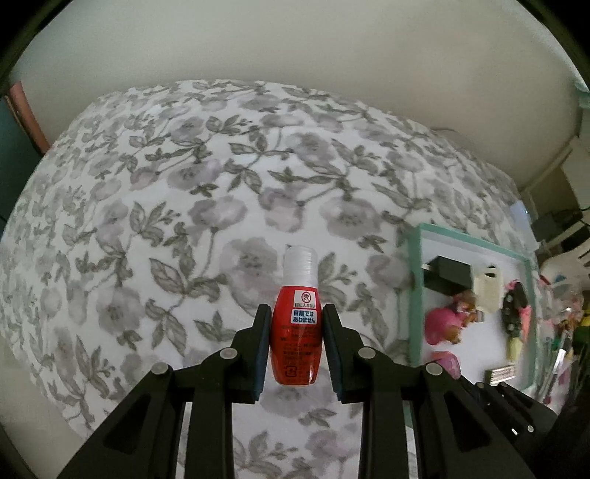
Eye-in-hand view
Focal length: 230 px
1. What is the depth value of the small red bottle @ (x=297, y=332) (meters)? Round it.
0.11 m
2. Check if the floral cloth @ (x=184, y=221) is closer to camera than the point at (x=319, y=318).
nope
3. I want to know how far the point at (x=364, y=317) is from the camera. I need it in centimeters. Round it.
22 cm
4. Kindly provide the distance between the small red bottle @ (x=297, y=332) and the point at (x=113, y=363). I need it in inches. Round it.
9 in
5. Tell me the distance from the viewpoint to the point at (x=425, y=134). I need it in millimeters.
360 mm
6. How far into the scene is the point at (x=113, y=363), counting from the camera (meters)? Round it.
0.17 m
